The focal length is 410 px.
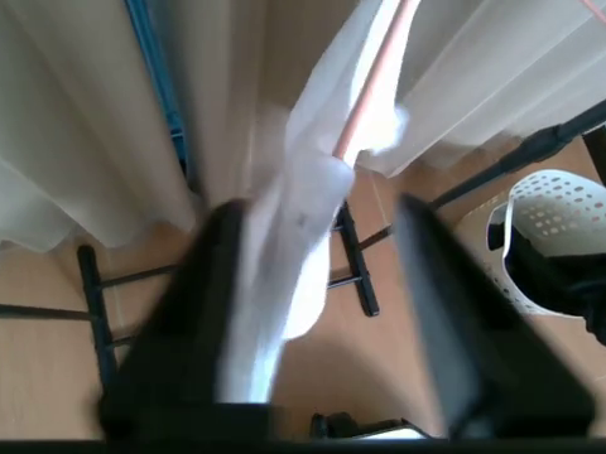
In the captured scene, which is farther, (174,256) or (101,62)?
(174,256)

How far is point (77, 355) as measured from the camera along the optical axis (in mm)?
1073

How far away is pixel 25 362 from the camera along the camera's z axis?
1045 mm

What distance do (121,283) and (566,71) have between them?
3.846 feet

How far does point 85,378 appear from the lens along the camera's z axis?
3.476 feet

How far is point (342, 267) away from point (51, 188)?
822mm

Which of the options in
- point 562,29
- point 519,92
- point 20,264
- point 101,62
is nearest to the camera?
point 101,62

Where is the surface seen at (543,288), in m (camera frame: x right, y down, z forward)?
(0.631, 0.161, 1.089)

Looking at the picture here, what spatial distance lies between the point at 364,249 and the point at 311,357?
0.35m

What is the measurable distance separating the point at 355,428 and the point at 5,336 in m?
0.96

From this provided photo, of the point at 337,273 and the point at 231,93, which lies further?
the point at 337,273

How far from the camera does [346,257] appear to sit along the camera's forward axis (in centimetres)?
128.0

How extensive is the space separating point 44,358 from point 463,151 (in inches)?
51.84

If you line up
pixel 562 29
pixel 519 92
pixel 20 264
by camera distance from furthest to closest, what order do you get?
pixel 20 264 > pixel 519 92 > pixel 562 29

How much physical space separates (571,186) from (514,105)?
1.229 feet

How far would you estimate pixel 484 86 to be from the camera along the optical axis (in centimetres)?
80.8

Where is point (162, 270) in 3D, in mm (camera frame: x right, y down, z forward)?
(-409, 126, 1171)

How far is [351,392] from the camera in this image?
1180mm

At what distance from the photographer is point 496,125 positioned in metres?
1.04

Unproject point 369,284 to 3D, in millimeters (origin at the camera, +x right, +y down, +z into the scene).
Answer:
(201, 175, 1256)

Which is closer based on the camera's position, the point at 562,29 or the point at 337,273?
the point at 562,29

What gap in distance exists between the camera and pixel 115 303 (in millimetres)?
1135

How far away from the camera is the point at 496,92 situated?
842 millimetres
